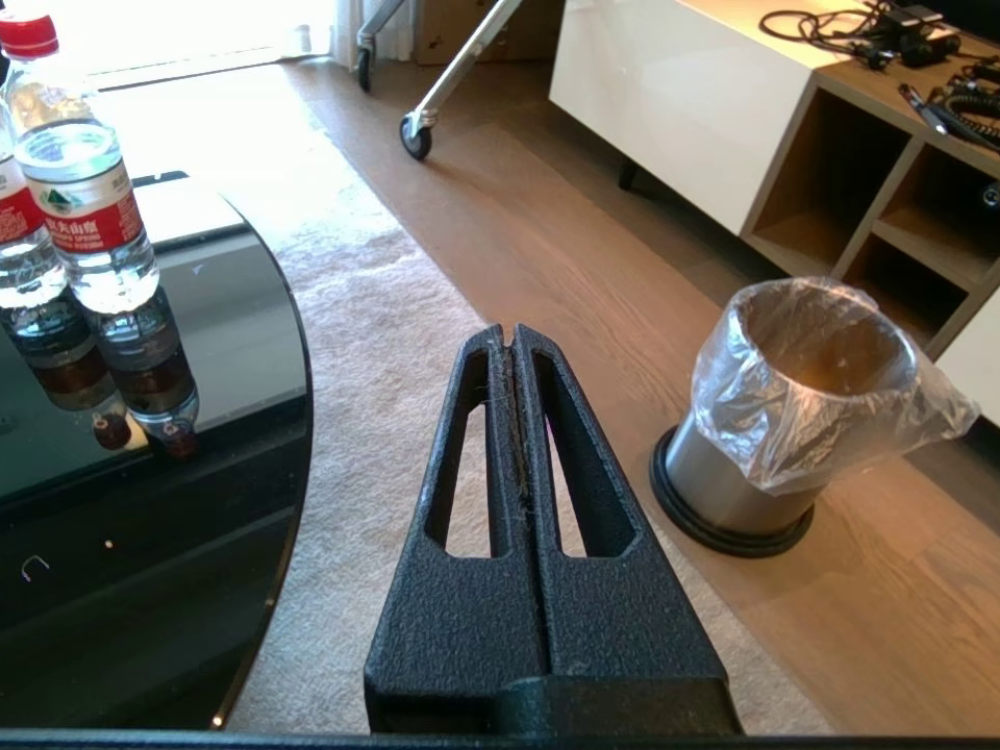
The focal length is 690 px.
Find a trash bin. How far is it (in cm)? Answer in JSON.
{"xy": [798, 417], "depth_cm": 68.9}
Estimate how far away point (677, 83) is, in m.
1.23
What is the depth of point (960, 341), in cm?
94.5
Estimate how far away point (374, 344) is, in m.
1.14
